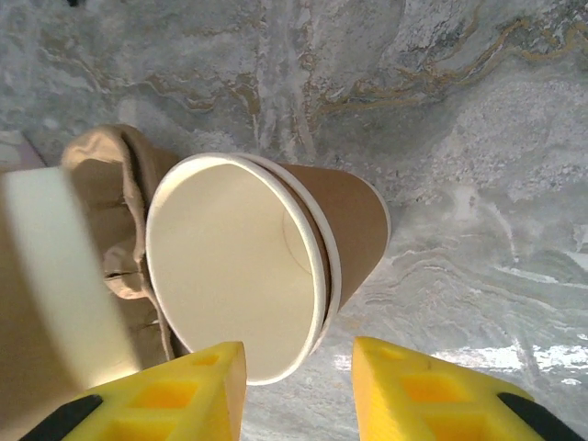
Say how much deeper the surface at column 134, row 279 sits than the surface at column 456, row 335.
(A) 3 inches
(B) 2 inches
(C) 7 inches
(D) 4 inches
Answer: A
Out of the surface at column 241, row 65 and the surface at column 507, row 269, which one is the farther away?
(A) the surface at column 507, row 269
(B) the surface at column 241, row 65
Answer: B
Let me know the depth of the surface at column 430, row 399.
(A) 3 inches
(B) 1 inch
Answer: A
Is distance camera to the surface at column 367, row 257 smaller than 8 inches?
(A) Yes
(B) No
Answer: A
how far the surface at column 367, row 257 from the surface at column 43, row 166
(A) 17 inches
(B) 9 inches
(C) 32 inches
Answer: A
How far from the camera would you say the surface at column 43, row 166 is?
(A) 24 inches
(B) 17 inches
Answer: B
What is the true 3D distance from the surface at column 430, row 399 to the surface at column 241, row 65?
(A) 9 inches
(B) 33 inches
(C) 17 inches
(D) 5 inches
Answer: A
